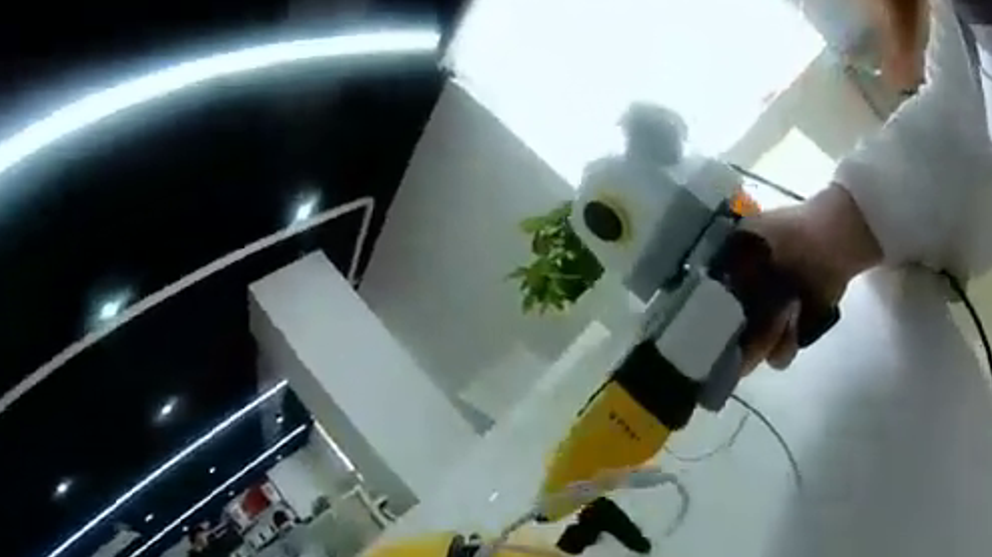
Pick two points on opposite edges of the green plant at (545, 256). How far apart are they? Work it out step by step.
Physical span ≈ 22.5 cm
Opposite edges: (527, 221), (570, 303)
Span in pixels = √((570 - 527)² + (303 - 221)²) = 93 px
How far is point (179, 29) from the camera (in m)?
1.121
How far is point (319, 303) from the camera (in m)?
2.918
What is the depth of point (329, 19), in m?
1.637
